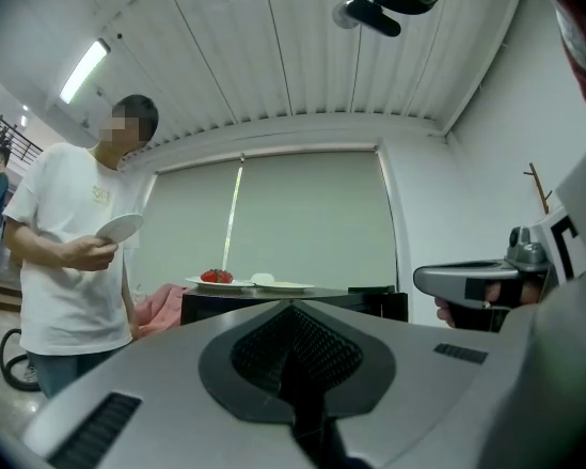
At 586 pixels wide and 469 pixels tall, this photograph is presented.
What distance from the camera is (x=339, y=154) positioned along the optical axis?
5.842 ft

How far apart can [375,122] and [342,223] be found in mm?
1299

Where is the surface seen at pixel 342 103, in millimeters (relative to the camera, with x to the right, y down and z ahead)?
(573, -1498, 1473)

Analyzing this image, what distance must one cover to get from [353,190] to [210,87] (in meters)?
1.946

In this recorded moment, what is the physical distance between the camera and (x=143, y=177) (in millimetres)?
1985

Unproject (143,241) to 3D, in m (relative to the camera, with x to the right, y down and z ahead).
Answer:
(-2.158, 0.141, 1.830)

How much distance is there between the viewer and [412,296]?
1170mm

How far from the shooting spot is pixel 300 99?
1456mm

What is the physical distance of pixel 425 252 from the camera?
4.044 ft

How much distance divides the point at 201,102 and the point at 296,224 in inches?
72.31

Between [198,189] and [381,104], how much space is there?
100.56 inches

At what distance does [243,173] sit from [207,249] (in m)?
1.017

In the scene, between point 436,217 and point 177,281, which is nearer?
point 436,217

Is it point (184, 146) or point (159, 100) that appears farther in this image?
point (184, 146)

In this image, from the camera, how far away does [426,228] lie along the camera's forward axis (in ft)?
4.182

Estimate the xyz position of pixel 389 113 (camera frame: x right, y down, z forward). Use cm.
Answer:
(120.5, -147.8, 151.8)

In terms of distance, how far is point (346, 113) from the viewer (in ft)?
5.216

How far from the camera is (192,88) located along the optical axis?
1178 millimetres

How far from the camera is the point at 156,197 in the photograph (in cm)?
200.7

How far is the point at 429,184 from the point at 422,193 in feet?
0.587

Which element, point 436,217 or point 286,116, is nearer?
point 436,217
